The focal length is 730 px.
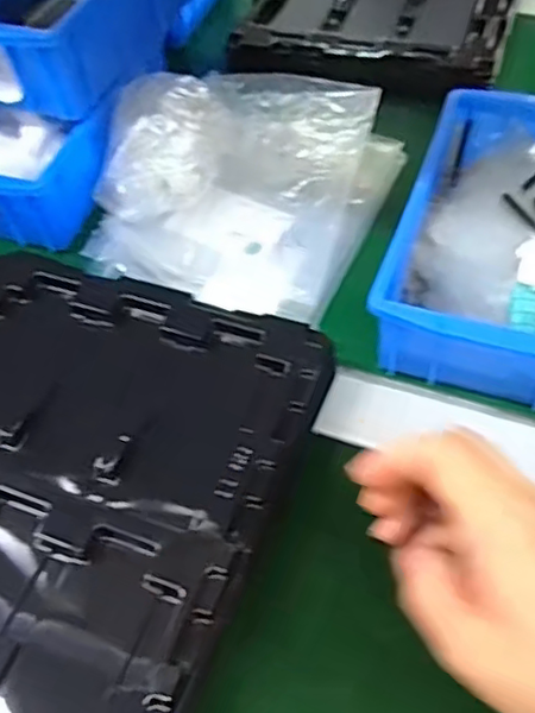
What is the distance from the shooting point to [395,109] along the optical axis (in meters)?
0.539

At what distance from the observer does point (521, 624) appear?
222mm

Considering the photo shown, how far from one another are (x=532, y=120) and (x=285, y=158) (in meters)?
0.166

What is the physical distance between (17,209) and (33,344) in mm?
111

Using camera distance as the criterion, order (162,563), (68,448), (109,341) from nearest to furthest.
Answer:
1. (162,563)
2. (68,448)
3. (109,341)

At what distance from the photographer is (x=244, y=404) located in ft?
1.271

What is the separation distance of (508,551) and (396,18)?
1.686 ft

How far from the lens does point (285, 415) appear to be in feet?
1.214

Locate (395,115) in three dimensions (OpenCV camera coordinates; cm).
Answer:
(9.3, -17.6, 53.7)

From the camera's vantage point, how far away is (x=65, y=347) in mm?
420

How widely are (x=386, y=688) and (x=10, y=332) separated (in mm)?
283

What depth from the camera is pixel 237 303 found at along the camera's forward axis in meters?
0.459

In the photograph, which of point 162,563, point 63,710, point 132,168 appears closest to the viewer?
point 63,710

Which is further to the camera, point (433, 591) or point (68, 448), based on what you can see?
point (68, 448)

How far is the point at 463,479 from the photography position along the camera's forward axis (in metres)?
0.251

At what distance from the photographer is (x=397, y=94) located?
547 mm

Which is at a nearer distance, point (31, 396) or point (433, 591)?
point (433, 591)

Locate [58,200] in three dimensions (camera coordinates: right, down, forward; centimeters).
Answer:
(-13.5, -10.1, 48.1)

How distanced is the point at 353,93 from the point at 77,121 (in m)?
0.202

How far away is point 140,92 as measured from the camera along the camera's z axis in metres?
0.500

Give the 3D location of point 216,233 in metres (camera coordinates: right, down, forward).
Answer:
(-0.034, -0.082, 0.494)

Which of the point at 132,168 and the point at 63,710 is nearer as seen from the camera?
the point at 63,710

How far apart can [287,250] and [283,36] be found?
22.6 cm
